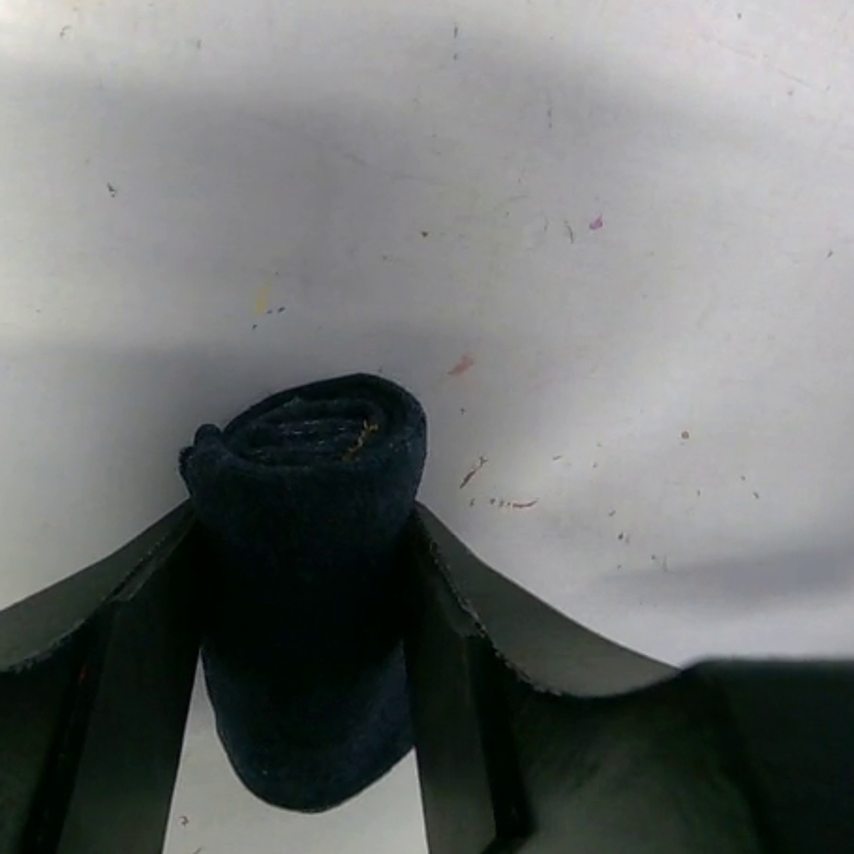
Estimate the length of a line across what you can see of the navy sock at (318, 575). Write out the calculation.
True size ≈ 8.6 cm
Edge pixels: (296, 386), (345, 800)
Size in the image = √((345 - 296)² + (800 - 386)²) = 417 px
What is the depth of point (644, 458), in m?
0.19
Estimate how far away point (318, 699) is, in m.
0.14
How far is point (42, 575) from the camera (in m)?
0.14
